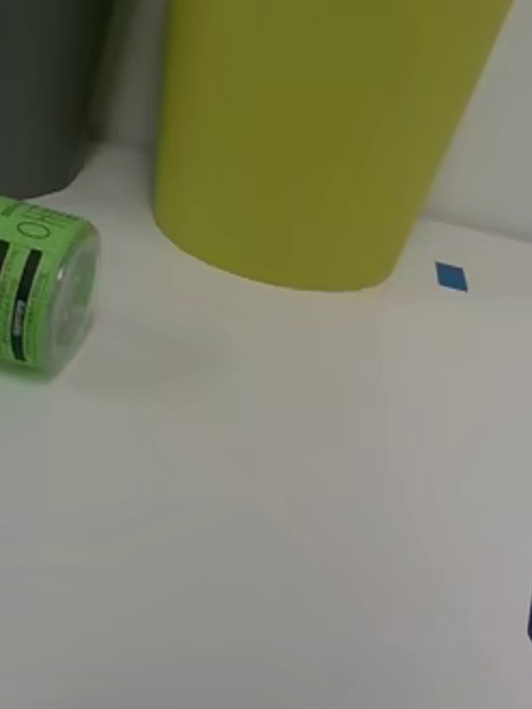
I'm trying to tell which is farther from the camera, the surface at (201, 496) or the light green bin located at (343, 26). The light green bin located at (343, 26)
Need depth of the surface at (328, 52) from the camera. Approximately 403mm
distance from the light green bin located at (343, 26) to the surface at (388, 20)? Approximately 21mm
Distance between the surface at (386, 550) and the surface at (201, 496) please Approximately 70mm
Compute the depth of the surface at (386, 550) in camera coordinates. Approximately 307mm
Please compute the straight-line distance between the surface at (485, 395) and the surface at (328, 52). Approximately 183mm
